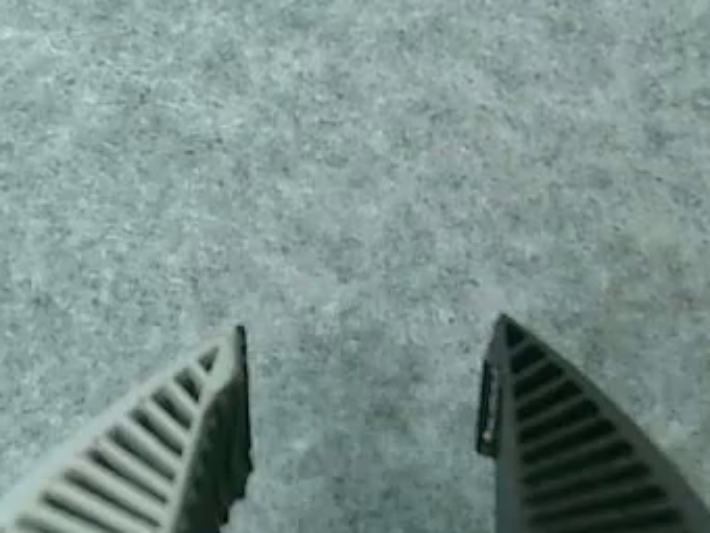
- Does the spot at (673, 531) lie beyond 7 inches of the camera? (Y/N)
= N
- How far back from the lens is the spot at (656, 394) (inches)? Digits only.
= 7.6
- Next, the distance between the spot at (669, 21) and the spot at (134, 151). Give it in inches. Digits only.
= 5.0
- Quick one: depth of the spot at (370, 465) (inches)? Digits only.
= 7.1
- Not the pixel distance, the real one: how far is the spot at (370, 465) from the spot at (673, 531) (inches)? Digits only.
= 3.7
